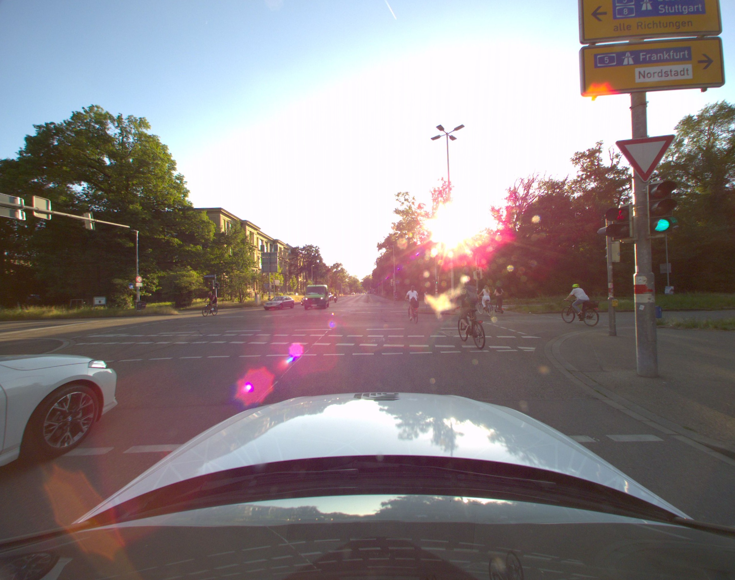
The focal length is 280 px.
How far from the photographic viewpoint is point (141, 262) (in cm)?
3502

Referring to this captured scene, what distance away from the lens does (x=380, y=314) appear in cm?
1798

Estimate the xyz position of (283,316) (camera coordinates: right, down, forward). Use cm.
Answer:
(-591, 184, 1811)

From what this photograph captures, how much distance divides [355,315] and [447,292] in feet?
75.3

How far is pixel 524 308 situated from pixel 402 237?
29.5m

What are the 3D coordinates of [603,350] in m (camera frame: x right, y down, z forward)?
(5.46, 1.45, 6.52)

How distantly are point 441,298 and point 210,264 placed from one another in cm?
3282

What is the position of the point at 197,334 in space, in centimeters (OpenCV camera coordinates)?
(-703, 185, 1105)

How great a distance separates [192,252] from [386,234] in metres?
30.7

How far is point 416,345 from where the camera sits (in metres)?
7.66

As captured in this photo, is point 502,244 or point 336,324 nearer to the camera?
point 336,324

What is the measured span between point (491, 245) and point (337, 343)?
46.2 meters

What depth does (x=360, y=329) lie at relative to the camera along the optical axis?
11.2 m

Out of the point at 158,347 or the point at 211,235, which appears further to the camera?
the point at 211,235

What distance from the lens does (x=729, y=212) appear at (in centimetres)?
3663

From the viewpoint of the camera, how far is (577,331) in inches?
374

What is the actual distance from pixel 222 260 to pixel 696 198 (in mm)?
61402

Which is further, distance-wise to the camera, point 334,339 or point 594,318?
point 594,318

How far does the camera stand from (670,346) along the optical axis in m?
6.67

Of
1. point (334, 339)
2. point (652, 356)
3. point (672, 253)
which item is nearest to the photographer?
point (652, 356)

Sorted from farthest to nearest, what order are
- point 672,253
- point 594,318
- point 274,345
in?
point 672,253 > point 594,318 > point 274,345

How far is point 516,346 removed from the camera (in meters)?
7.27

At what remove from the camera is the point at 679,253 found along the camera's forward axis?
3065 cm
